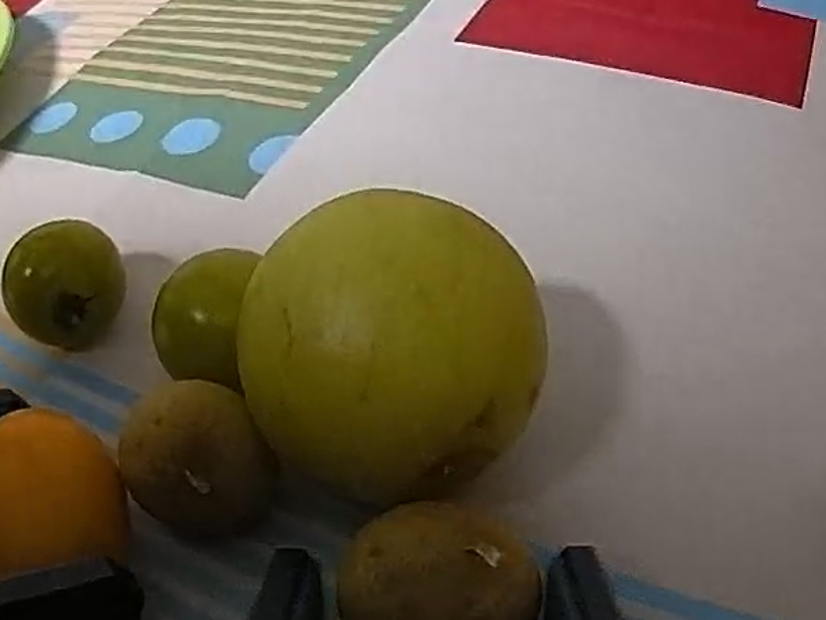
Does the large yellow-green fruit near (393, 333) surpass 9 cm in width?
No.
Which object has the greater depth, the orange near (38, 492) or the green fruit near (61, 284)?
green fruit
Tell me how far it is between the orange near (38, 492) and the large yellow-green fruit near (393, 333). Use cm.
6.2
